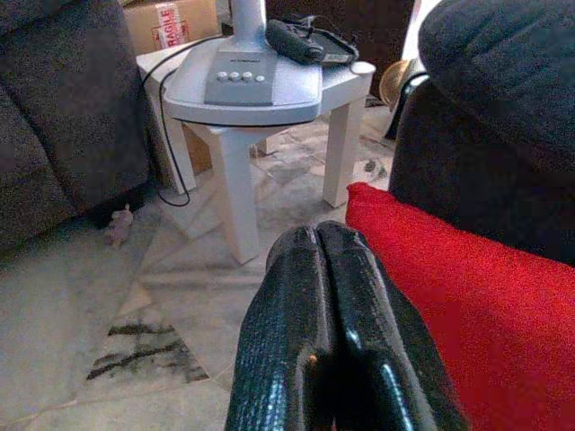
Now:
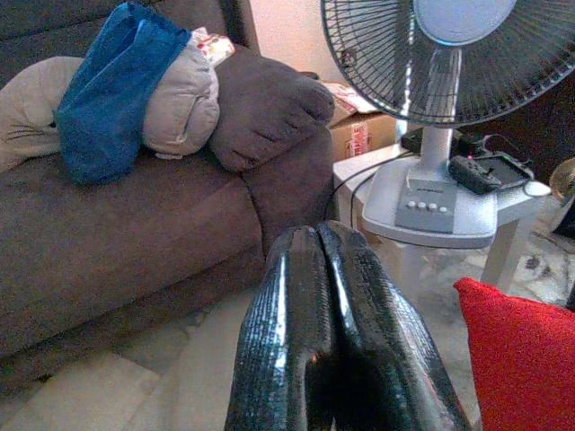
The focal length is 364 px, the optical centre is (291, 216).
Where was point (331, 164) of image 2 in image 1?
[133, 54]
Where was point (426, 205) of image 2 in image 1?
[239, 74]
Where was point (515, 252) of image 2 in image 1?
[349, 147]
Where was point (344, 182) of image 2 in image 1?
[150, 74]
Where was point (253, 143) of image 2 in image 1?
out of view
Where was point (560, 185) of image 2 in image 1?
[388, 89]
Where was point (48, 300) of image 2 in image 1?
out of view
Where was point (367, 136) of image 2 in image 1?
[180, 23]
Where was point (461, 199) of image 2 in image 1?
[281, 68]
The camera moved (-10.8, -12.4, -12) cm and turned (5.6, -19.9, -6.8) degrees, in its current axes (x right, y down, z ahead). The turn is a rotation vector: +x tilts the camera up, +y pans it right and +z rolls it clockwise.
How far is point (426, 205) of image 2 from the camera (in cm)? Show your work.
In image 1: (239, 74)
Lens distortion: small
Corrected for the turn = (239, 74) rotated by (-5.6, 19.9, 6.8) degrees = (381, 114)
Parallax in y = 114 - 205 = -91 px
Pixels from centre = 114 - 216 = -102 px
Depth = (focal length · move down - pixels from centre · move ahead) / parallax = (364 · (-12.4) - (-102) · (-12)) / (-91) = (-4513.6 - 1224) / (-91) = -5737.6 / (-91) = 63.1 cm
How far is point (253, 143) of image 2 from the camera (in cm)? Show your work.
In image 1: out of view, so can't triangulate
Depth ≈ 70.4 cm
